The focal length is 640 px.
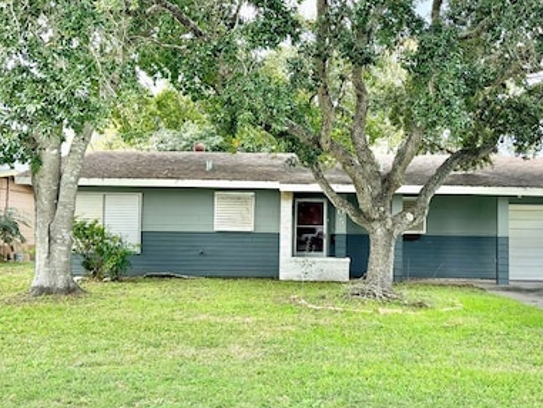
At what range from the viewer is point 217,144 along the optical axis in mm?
27466

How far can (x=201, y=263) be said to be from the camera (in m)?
16.0

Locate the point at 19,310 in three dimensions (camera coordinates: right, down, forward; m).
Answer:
(-3.82, 1.62, 9.93)

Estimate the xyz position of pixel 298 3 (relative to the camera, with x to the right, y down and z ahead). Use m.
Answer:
(0.42, -3.05, 9.72)

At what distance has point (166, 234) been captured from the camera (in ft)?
52.6

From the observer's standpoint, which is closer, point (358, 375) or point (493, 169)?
point (358, 375)

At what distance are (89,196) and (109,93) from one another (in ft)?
30.3

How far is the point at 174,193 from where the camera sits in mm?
16003

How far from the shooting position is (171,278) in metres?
15.3

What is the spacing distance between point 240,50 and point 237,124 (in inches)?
44.7

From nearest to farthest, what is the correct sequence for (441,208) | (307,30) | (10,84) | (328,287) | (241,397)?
1. (241,397)
2. (10,84)
3. (307,30)
4. (328,287)
5. (441,208)

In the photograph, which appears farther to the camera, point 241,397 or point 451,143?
point 451,143

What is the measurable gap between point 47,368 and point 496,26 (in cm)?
706

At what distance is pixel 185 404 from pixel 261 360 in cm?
158

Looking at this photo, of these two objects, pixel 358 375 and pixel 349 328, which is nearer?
pixel 358 375

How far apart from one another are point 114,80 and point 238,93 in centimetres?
193

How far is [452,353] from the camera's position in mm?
6826

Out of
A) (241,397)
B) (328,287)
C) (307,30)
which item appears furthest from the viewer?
(328,287)

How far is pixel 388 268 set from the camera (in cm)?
1141

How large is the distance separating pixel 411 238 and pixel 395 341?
8.76 meters

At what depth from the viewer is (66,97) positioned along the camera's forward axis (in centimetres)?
663

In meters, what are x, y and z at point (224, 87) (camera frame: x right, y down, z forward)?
(-0.67, -1.68, 9.30)

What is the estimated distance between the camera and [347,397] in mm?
5100
